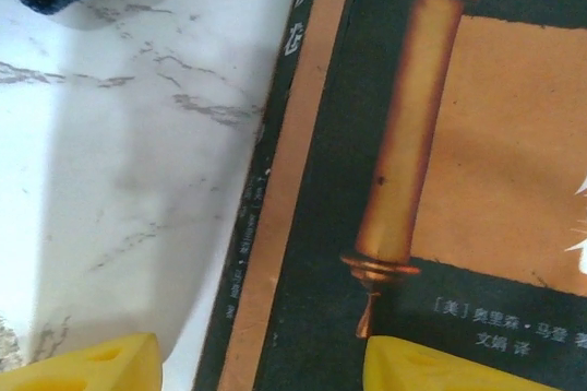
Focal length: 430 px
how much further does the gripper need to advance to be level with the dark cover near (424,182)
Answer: Approx. 0.025 m.
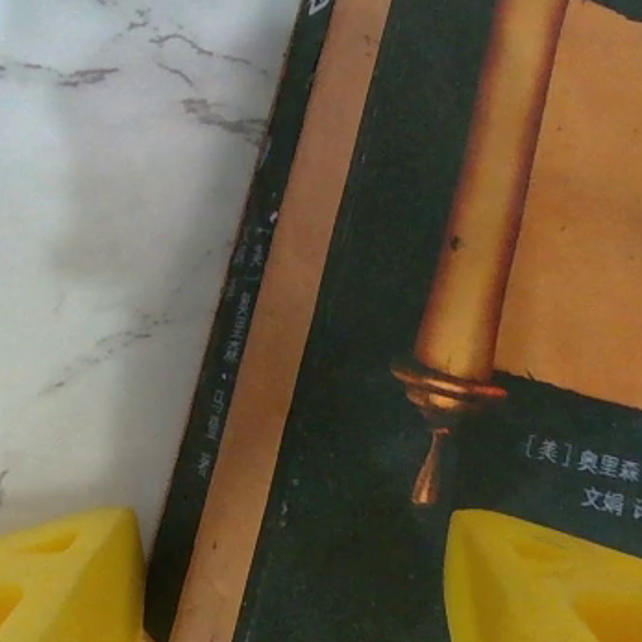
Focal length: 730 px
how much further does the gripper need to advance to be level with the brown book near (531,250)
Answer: Approx. 0.024 m.
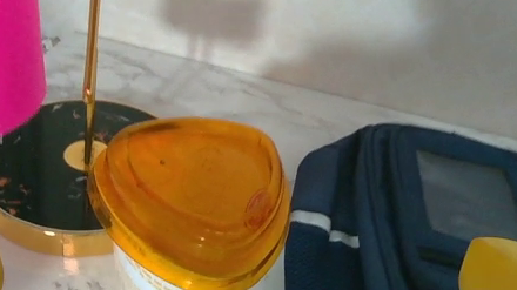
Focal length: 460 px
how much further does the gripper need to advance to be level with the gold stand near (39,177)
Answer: Approx. 0.183 m.
